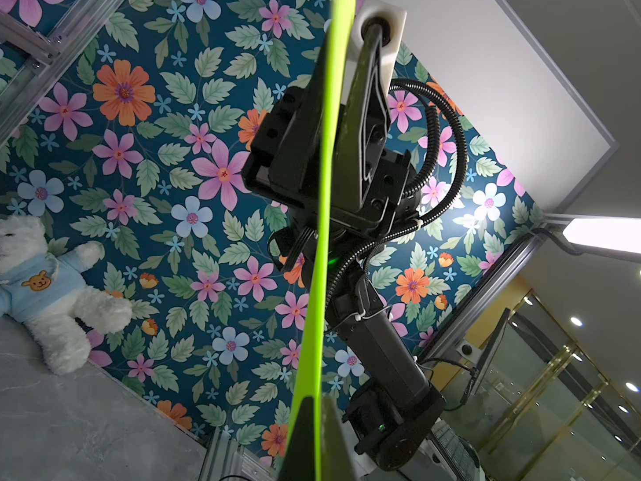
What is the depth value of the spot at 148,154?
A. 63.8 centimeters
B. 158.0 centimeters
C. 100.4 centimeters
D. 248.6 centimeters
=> A
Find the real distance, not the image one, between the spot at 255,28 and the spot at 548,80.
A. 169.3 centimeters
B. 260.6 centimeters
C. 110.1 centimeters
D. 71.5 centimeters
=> D
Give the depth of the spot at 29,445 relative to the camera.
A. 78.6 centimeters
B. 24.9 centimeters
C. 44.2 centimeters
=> C
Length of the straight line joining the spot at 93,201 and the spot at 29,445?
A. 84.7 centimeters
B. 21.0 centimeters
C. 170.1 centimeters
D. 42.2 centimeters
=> D
